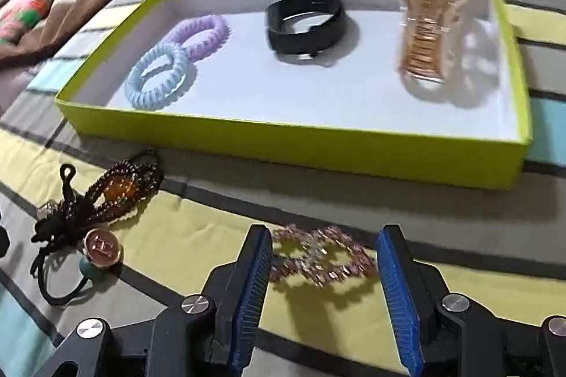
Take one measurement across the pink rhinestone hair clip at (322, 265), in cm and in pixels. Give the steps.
Real size ≈ 2.3 cm
Opposite edges: (322, 287), (323, 228)
Size in the image = √((323 - 322)² + (287 - 228)²) = 59 px
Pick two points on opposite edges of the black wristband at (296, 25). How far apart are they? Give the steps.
Real size ≈ 5.0 cm
Opposite edges: (266, 27), (345, 24)
Size in the image = √((345 - 266)² + (27 - 24)²) = 79 px
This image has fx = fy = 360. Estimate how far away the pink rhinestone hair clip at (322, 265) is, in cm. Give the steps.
Distance = focal length × real size / size in the image = 360 × 2.3 / 59 = 14.0 cm
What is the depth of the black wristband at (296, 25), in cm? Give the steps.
Distance = focal length × real size / size in the image = 360 × 5.0 / 79 = 22.8 cm
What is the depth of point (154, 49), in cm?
23.5
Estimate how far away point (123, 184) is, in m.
0.169
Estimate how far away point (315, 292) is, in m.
0.129
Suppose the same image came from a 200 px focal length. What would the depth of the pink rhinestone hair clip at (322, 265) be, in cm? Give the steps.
Distance = focal length × real size / size in the image = 200 × 2.3 / 59 = 7.8 cm
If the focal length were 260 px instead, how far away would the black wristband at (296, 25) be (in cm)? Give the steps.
Distance = focal length × real size / size in the image = 260 × 5.0 / 79 = 16.5 cm
